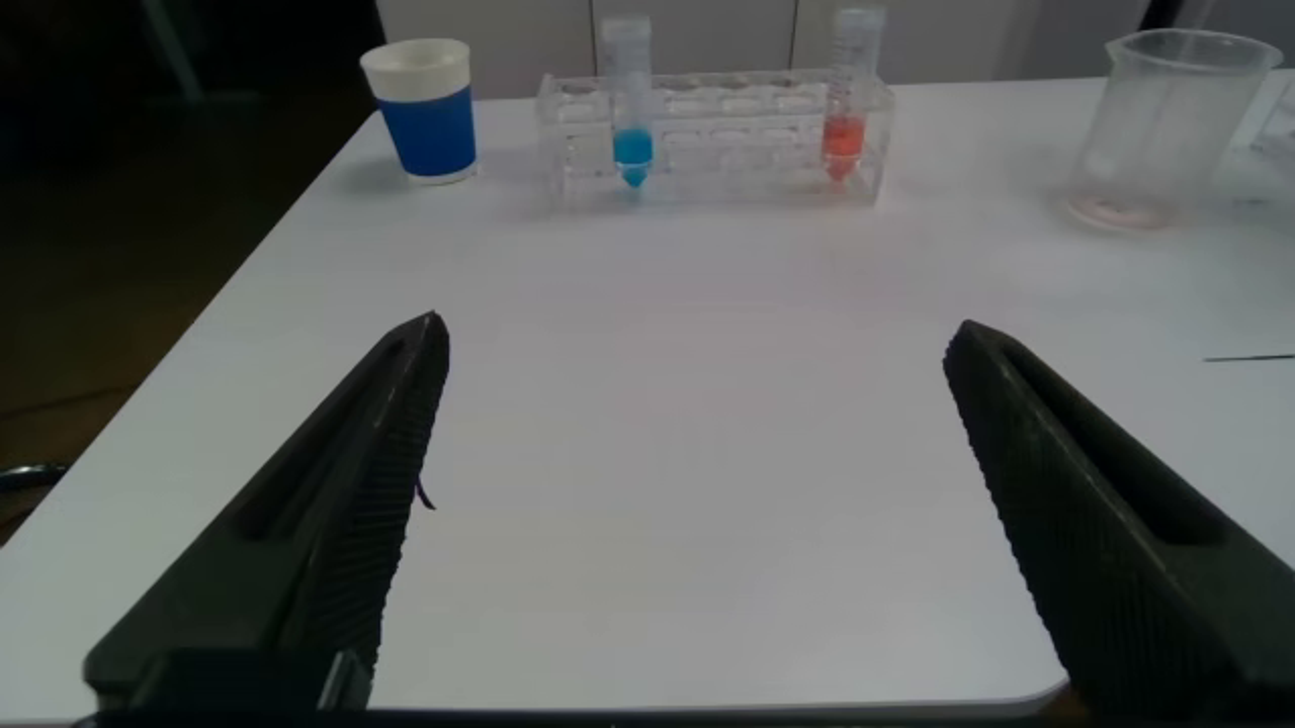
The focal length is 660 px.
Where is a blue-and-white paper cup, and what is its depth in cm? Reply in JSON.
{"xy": [415, 69], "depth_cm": 44.8}
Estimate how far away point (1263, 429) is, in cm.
29.5
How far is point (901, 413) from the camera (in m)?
0.311
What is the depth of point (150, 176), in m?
2.393
